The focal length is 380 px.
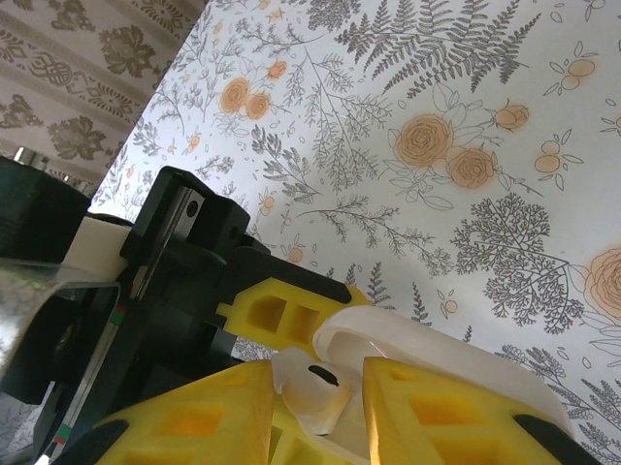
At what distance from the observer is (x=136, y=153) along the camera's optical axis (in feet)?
1.554

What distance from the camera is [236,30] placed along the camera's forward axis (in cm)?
41.7

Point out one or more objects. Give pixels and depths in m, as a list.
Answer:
- pale charging case (441, 356): 0.084 m

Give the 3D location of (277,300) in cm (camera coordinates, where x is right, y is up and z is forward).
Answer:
(-1.1, -2.1, 11.5)

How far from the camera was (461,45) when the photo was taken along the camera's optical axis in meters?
0.269

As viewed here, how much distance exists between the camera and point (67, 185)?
74mm

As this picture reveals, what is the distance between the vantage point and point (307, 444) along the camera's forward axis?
0.353 ft

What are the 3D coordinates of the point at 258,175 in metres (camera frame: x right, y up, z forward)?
(-0.050, 0.052, 0.349)

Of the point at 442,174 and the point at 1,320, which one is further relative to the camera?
the point at 442,174

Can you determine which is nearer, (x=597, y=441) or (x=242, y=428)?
(x=242, y=428)

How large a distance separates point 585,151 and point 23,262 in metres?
0.259

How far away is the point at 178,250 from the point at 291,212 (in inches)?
8.14

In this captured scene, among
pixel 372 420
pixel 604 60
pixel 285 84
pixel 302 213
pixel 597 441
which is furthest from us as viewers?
pixel 285 84

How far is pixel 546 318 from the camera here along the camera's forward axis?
0.207m

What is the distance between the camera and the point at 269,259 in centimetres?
11.5

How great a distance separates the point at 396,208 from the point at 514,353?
11.6cm

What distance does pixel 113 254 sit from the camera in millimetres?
117
